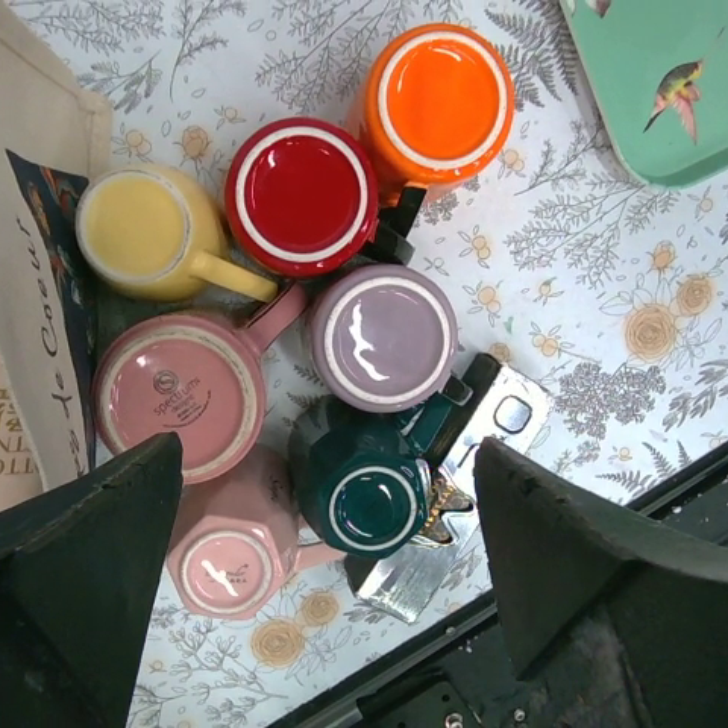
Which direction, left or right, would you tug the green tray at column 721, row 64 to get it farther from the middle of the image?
Right.
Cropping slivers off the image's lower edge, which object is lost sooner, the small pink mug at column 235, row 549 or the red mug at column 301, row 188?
The small pink mug.
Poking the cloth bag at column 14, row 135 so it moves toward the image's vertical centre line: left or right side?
Left.
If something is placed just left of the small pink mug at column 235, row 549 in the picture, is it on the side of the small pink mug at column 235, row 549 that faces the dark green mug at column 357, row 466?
No.
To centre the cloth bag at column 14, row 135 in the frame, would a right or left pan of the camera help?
Left.
